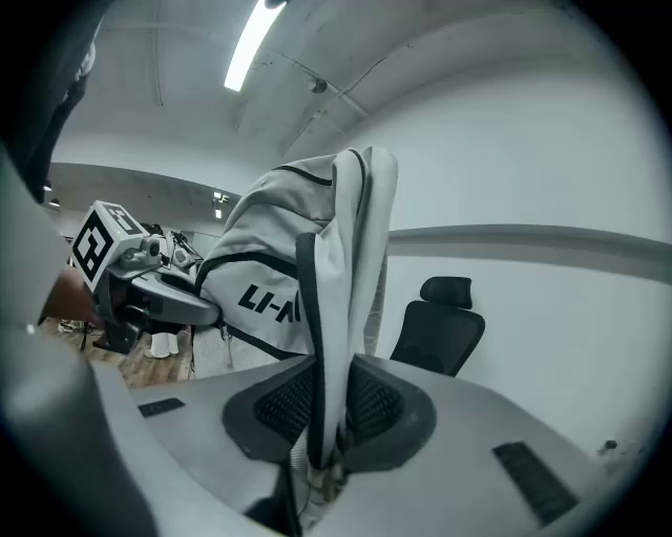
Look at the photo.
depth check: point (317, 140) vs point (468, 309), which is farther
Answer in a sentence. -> Of point (317, 140) and point (468, 309), the one with the larger depth is point (317, 140).
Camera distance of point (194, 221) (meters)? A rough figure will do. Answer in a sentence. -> Along the camera's viewing axis, point (194, 221) is 3.8 m out.
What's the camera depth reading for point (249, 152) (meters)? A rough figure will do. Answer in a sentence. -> From the lens, point (249, 152) is about 2.1 m away.
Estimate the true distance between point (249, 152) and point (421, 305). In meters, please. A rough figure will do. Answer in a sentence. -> In the real scene, point (249, 152) and point (421, 305) are separated by 3.1 m, point to point.
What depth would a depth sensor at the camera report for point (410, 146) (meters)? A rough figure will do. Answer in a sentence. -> The camera sees point (410, 146) at a depth of 1.0 m.
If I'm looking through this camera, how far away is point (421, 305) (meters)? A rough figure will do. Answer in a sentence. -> Point (421, 305) appears at a camera distance of 0.9 m.
